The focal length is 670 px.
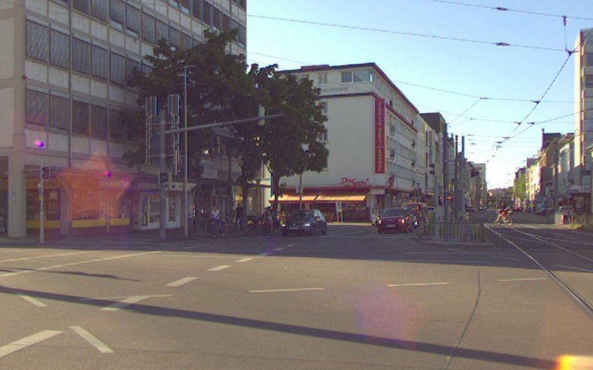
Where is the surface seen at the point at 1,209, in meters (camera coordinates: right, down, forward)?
(-14.83, 1.20, 31.63)

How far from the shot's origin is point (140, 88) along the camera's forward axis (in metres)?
39.2

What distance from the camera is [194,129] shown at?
1425 inches

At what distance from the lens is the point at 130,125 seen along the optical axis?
36016 millimetres

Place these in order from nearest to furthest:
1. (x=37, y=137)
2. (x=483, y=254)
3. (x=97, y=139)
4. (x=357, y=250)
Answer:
(x=483, y=254) → (x=357, y=250) → (x=37, y=137) → (x=97, y=139)

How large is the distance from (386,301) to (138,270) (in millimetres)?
5727

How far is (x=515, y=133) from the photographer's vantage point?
4255cm

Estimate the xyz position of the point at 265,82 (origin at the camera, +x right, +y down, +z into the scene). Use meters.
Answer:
(-2.18, -6.48, 44.15)

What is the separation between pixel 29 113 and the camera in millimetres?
29090

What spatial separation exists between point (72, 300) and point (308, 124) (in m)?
42.4

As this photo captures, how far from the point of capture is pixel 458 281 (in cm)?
1348

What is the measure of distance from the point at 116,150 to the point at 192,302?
2840 centimetres

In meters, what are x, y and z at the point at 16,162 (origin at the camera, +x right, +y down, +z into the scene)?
(-12.61, -1.02, 28.54)

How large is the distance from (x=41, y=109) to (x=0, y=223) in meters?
6.29

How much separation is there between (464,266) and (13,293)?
35.6 ft

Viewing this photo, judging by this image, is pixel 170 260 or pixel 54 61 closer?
pixel 170 260

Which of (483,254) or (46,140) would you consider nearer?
(483,254)

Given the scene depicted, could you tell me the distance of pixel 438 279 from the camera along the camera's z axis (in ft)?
45.6

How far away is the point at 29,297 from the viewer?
9556 millimetres

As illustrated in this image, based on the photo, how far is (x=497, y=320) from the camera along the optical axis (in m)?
8.96

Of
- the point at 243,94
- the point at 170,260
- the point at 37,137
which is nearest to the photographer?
the point at 170,260

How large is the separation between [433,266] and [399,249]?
6.30 m

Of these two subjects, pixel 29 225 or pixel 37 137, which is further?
pixel 29 225
